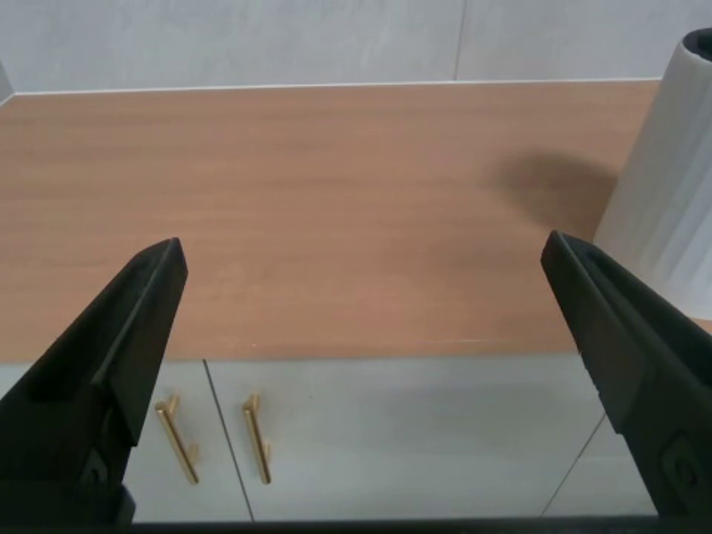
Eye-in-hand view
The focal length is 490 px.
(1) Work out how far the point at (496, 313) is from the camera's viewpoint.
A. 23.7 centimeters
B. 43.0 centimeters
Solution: B
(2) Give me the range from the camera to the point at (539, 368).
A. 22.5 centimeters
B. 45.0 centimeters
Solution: B
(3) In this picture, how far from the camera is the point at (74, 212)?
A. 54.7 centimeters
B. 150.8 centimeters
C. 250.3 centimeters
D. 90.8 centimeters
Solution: A
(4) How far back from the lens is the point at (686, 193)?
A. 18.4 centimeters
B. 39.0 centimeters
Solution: B
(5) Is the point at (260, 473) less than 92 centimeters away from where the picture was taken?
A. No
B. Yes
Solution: B
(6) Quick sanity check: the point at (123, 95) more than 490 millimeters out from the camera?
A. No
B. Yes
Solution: B
